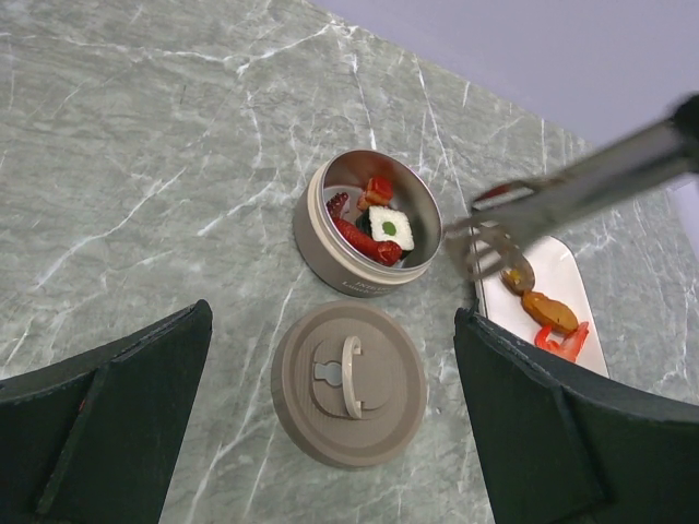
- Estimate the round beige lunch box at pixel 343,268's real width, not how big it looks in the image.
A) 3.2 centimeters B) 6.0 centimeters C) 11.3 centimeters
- C
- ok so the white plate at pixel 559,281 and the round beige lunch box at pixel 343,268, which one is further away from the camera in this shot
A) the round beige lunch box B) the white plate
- B
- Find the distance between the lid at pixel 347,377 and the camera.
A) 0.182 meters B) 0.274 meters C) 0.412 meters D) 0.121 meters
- B
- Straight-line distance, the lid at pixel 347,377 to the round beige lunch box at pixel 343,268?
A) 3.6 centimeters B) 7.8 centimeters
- B
